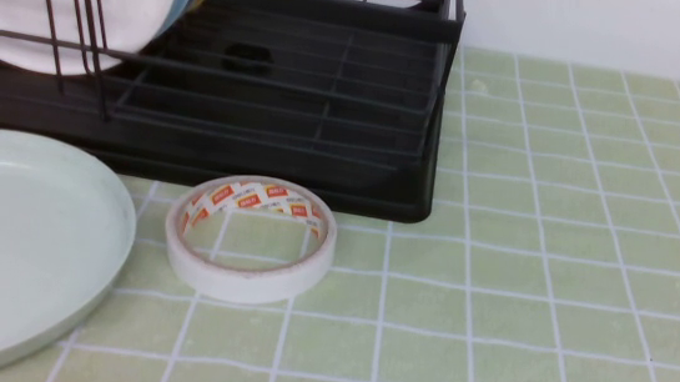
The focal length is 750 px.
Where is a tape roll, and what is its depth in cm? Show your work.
Location: (231, 285)
Edge pixels: (167, 240), (335, 240)
Size in pixels = 335 - 167 = 168 px
Actual size ≈ 8.4 cm
Depth = focal length × actual size / size in pixels = 750 × 8.4 / 168 = 37.5 cm
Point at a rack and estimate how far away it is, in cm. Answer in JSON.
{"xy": [262, 89], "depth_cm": 49.7}
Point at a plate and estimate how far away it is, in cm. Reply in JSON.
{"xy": [68, 231], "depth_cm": 39.0}
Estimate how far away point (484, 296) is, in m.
0.40
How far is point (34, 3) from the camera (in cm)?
46.9
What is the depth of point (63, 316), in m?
0.34
